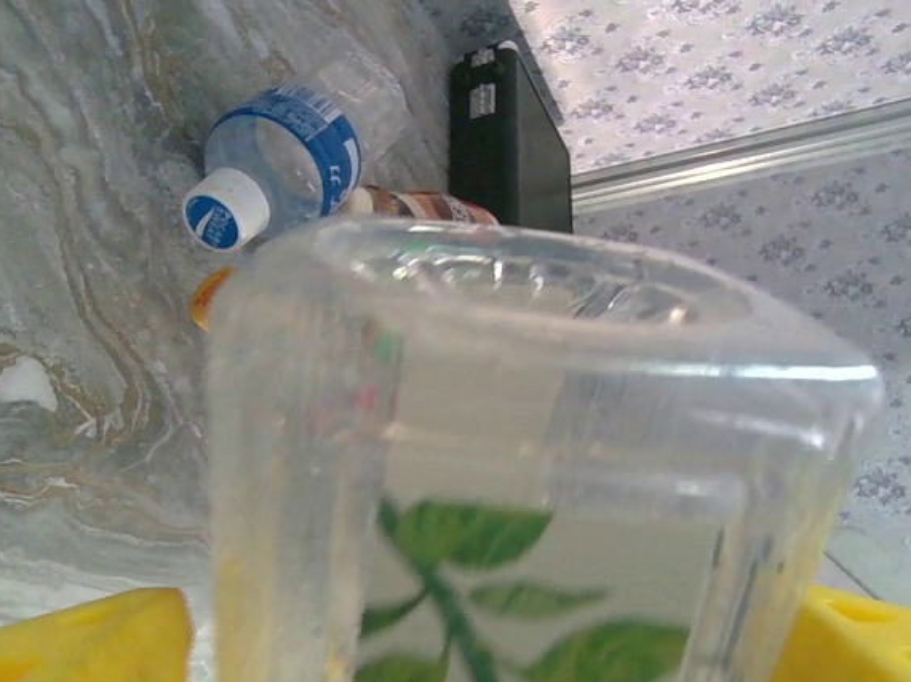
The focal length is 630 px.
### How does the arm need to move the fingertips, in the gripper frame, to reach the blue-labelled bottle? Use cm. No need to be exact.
left: 8 centimetres; up: 5 centimetres; forward: 22 centimetres

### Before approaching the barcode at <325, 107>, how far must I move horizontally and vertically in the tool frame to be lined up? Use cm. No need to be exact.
left: 7 centimetres; up: 6 centimetres

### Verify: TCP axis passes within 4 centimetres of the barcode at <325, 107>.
no

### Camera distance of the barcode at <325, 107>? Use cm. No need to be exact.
30 centimetres

